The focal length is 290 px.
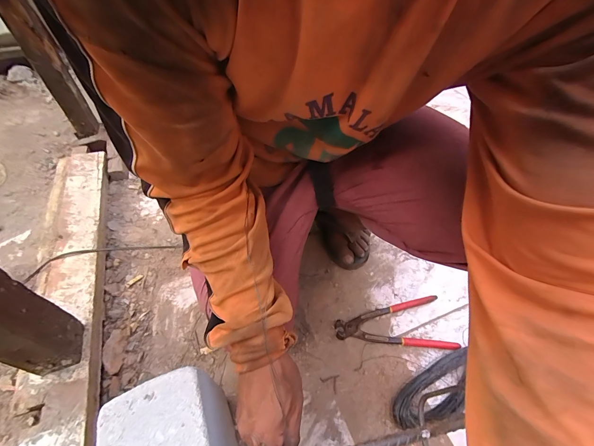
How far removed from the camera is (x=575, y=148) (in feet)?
0.519

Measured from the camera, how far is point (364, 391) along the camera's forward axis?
48.0 centimetres

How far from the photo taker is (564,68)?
16.0cm

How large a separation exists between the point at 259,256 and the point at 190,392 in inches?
6.13

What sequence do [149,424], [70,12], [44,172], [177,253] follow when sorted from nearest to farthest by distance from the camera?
[70,12]
[149,424]
[177,253]
[44,172]

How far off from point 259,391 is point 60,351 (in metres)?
0.331

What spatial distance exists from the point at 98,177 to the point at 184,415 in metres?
0.675

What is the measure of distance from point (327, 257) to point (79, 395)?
1.561ft

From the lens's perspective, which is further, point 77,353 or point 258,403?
point 77,353

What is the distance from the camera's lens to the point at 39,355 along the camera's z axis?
39.3cm

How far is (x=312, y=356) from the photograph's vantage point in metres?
0.505

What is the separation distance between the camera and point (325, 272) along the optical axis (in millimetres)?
618

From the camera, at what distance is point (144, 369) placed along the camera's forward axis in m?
0.501

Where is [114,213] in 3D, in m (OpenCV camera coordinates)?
(-0.450, -0.023, 0.713)

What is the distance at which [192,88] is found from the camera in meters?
0.219

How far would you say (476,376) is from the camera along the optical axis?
20.4cm

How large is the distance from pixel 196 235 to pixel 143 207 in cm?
52.0

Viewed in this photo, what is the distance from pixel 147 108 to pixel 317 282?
45.9 centimetres

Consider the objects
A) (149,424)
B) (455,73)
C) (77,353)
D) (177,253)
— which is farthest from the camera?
(177,253)

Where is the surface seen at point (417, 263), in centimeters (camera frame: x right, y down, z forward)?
(26.5, 9.0, 63.6)

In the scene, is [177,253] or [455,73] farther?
[177,253]

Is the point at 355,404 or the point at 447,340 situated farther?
the point at 447,340

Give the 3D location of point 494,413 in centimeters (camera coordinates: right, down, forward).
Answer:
(12.5, 12.0, 18.3)
